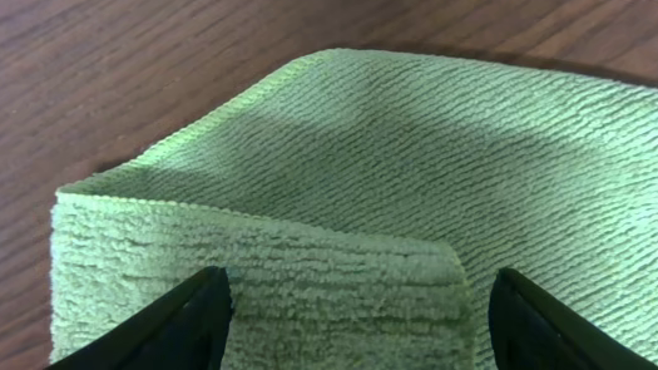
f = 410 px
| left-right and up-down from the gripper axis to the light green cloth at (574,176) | right: 2.4 inches, up: 0.7 inches |
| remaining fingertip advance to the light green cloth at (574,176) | 0.9 inches |
